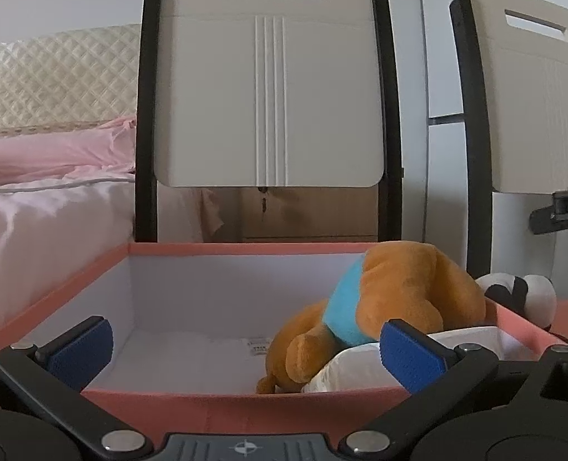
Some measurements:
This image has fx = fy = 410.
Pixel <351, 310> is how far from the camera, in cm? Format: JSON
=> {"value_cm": 24.2}
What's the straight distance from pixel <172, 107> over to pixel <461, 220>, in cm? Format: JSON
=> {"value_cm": 101.8}
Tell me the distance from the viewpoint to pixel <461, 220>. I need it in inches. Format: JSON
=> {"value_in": 48.3}
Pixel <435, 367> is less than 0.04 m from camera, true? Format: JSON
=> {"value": false}
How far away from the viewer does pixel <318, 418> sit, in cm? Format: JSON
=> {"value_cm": 13.6}
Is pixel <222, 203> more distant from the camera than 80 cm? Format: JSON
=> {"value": true}
